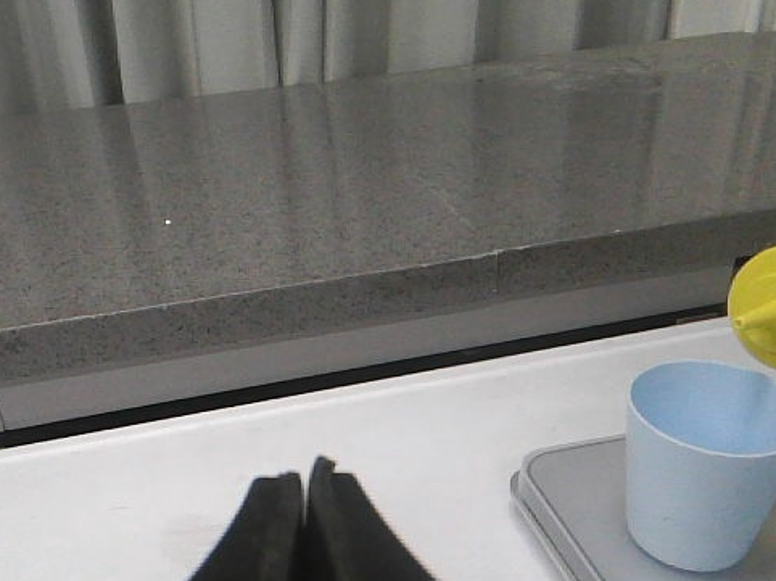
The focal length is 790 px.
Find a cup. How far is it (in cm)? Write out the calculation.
Location: (717, 432)
Edge pixels: (687, 569), (728, 366)
Span in pixels = √((728 − 687)² + (569 − 366)²) = 207 px
Physical span ≈ 10.0 cm
Depth = focal length × physical span ÷ span in pixels = 790 × 10.0 ÷ 207 = 38.2 cm
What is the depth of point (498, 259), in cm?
58.0
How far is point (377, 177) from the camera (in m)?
0.74
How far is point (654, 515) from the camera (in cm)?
37.8
